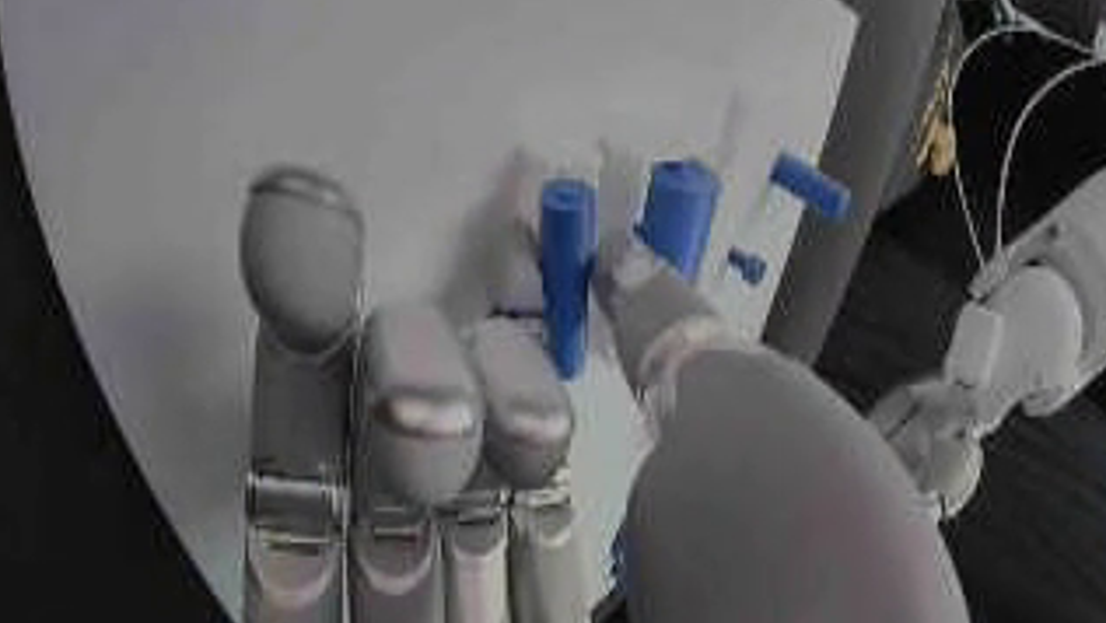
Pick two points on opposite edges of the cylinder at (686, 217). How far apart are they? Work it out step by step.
Real size ≈ 2.3 cm
Opposite edges: (645, 206), (712, 225)
Apparent size = √((712 - 645)² + (225 - 206)²) = 70 px
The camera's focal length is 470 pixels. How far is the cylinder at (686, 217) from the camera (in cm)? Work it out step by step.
Depth = focal length · real size / apparent size = 470 · 2.3 / 70 = 15.4 cm
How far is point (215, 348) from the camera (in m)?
0.087
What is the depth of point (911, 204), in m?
2.424
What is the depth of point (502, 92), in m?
0.113
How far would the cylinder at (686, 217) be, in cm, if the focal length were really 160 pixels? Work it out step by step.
Depth = focal length · real size / apparent size = 160 · 2.3 / 70 = 5.3 cm
